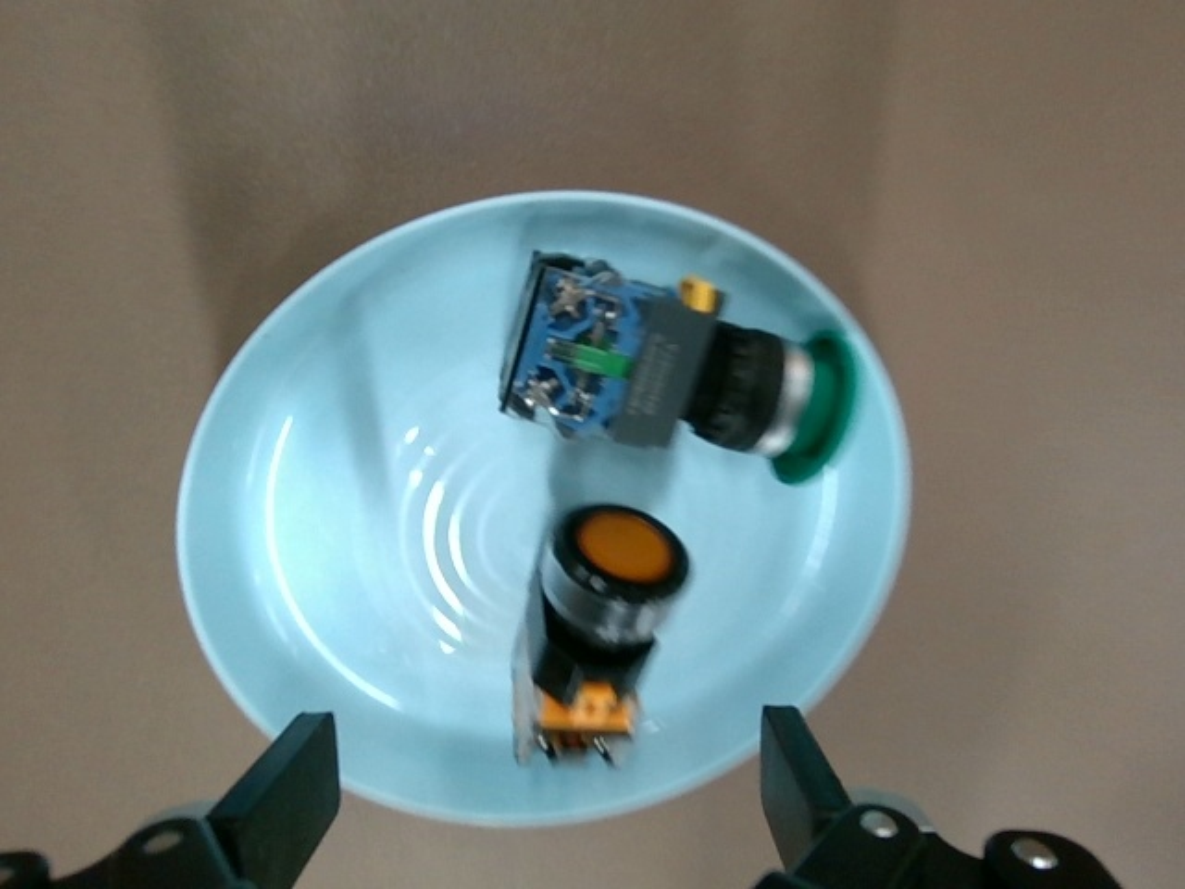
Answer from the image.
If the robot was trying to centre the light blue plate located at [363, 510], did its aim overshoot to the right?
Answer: Yes
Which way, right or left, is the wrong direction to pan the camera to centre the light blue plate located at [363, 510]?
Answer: Right
